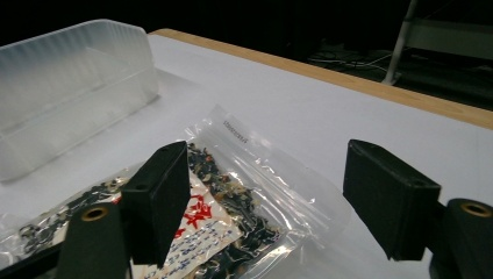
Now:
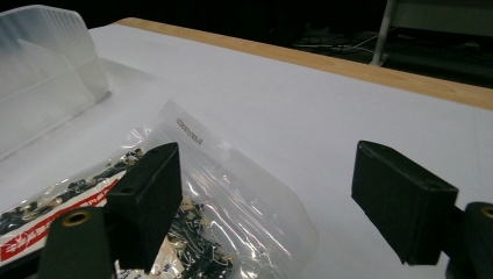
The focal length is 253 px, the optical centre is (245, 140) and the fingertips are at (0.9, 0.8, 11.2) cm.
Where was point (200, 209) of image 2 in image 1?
[251, 193]
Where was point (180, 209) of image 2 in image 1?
[234, 192]
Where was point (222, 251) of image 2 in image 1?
[271, 224]
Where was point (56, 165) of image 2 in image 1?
[121, 154]
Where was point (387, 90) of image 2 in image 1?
[402, 107]
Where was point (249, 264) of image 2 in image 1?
[293, 233]
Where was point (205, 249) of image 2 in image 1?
[257, 222]
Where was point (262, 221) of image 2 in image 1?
[303, 203]
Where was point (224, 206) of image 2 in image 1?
[270, 191]
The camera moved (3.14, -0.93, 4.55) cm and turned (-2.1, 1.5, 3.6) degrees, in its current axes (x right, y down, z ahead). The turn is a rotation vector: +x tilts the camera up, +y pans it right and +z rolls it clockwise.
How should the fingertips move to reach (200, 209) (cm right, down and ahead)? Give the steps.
Match in image 1: (251, 193)
Lens distortion: small
Corrected for the turn = (251, 193) rotated by (2.1, -1.5, -3.6) degrees = (247, 183)
Disparity in x = 247 − 200 = 47 px
Pixels from centre = 247 − 245 = 2 px
Depth = (focal length × move right − pixels from centre × move ahead) / disparity = (253 × 3.14 − 2 × 4.55) / 47 = (794.42 − 9.1) / 47 = 785.32 / 47 = 16.7 cm
Right of the camera = (x − centre x) × depth / focal length = (200 − 245) × 16.7 / 253 = -3.0 cm
Down from the camera = (y − centre y) × depth / focal length = (209 − 140) × 16.7 / 253 = 4.6 cm
From the fingertips = (right, down, depth) − fingertips = (-3.0, 4.6, 16.7) − (0.9, 0.8, 11.2) = (-3.9, 3.8, 5.5) cm
Between the fingers? no
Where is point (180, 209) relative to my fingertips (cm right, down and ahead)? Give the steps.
Match in image 1: (234, 192)
Lens distortion: small
Corrected for the turn = (234, 192) rotated by (2.1, -1.5, -3.6) degrees = (230, 183)
Disparity in x = 230 − 180 = 50 px
Pixels from centre = 230 − 245 = -15 px
Depth = (focal length × move right − pixels from centre × move ahead) / disparity = (253 × 3.14 − (-15) × 4.55) / 50 = (794.42 − (-68.25)) / 50 = 862.67 / 50 = 17.3 cm
Right of the camera = (x − centre x) × depth / focal length = (180 − 245) × 17.3 / 253 = -4.4 cm
Down from the camera = (y − centre y) × depth / focal length = (209 − 140) × 17.3 / 253 = 4.7 cm
From the fingertips = (right, down, depth) − fingertips = (-4.4, 4.7, 17.3) − (0.9, 0.8, 11.2) = (-5.3, 3.9, 6.1) cm
Between the fingers? no
